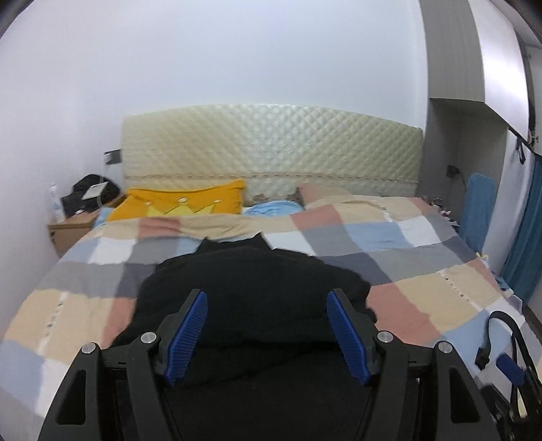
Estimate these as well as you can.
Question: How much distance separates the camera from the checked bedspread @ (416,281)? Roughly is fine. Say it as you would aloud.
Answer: five hundred seventy-eight millimetres

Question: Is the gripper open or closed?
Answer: The gripper is open.

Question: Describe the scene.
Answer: A bedroom with a large bed covered in a multicoloured patchwork-style spread, with a padded headboard against a pale wall. Some dark fabric lies on the bed, and there is a small bedside table on the left and a mirror on the right. Two blue-edged gripper fingers show in the foreground.

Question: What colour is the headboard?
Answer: Cream

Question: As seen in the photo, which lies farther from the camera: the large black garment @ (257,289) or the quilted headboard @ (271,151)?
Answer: the quilted headboard

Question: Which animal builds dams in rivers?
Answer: The beaver

